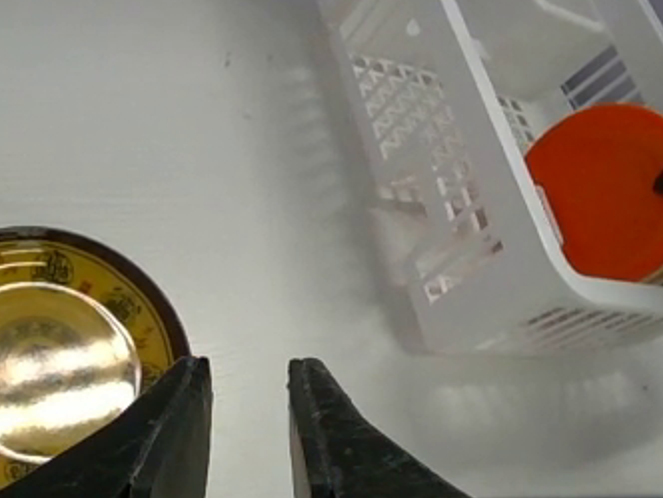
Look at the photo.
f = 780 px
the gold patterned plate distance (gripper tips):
0.27 meters.
